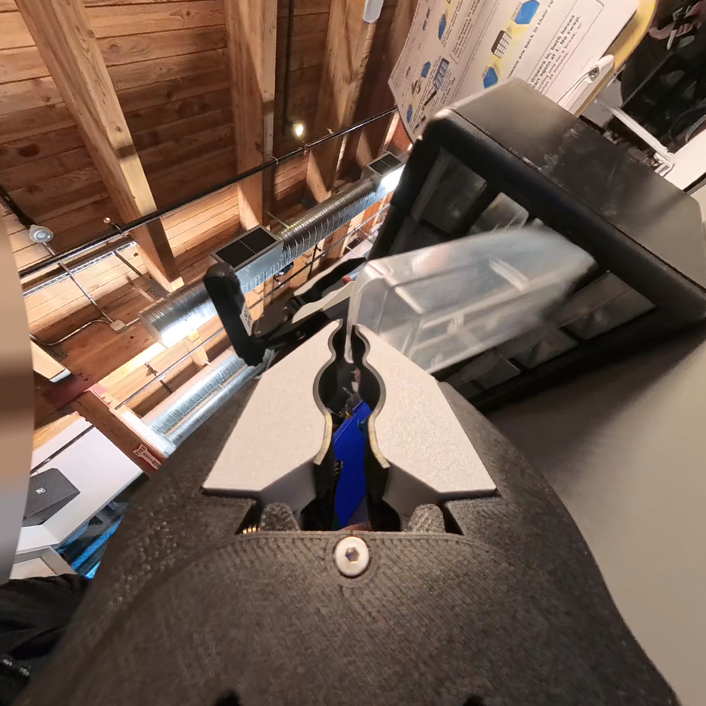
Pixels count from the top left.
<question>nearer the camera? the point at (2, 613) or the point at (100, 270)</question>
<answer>The point at (2, 613).</answer>
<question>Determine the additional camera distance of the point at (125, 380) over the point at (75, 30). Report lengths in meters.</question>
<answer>2.59 metres.</answer>
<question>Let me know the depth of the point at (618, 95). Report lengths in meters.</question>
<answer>2.13 metres.</answer>
